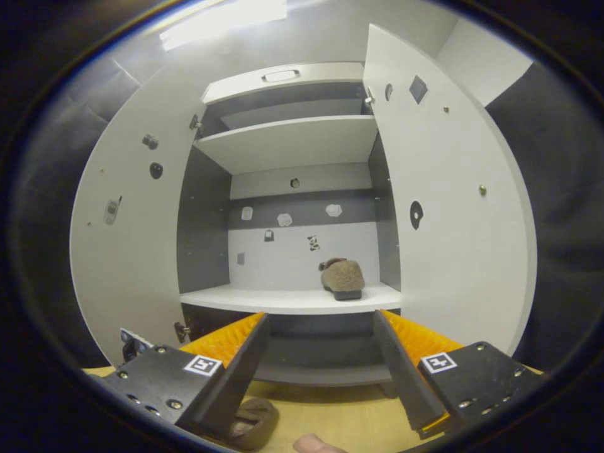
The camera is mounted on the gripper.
The white cabinet shelf located at column 270, row 299 — depth? Round it. Reply in plain English.

About 17 inches.

Tell me how far into the scene the point at column 368, row 235 sits, measured from the camera. Round it. Reply in plain English.

Roughly 24 inches.

how far behind the point at column 406, row 340, depth-wise, is the point at column 434, row 139? Round it. Reply in plain English.

Approximately 3 inches.

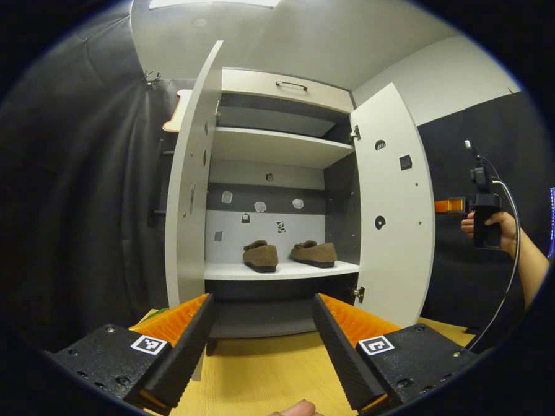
The point at column 233, row 242 — depth? Round it. Reply in plain English.

About 30 inches.

Tell me how far into the scene the point at column 131, row 152 sits, measured from the camera. Round it. Reply in plain English.

Roughly 27 inches.

